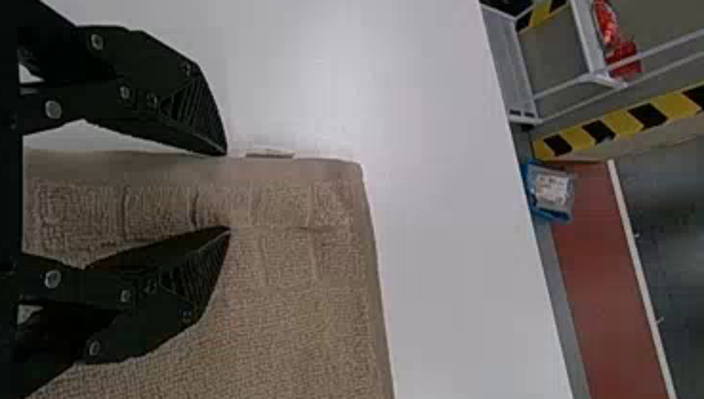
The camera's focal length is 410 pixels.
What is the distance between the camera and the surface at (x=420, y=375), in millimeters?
263 millimeters.
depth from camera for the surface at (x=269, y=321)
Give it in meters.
0.21 meters.
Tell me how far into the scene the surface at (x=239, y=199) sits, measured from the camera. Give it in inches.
9 inches.
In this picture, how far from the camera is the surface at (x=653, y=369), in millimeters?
2336 millimeters.
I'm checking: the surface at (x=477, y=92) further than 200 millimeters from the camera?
Yep.
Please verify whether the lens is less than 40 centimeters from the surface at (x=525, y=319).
Yep.
